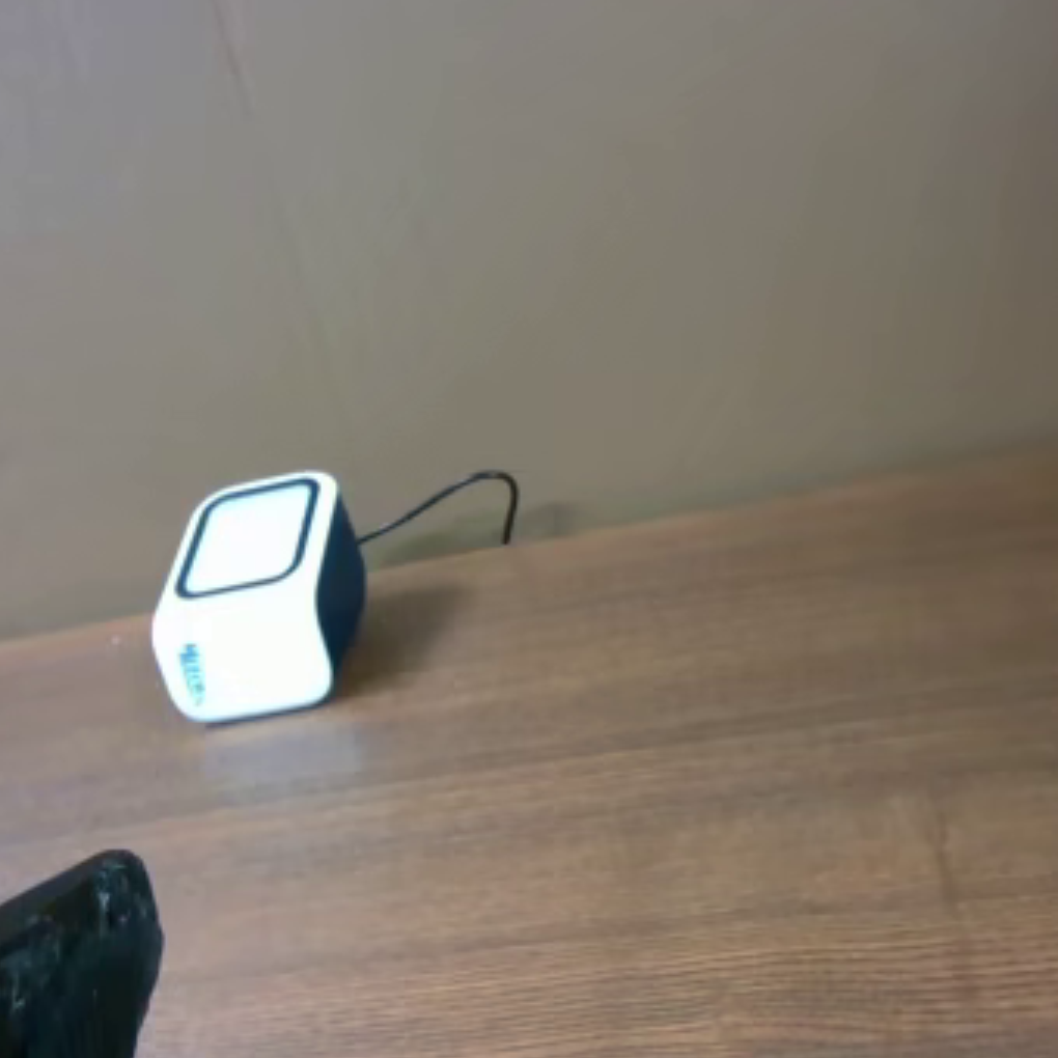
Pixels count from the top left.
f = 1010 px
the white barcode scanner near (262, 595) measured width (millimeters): 113
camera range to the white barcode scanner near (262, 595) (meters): 0.506
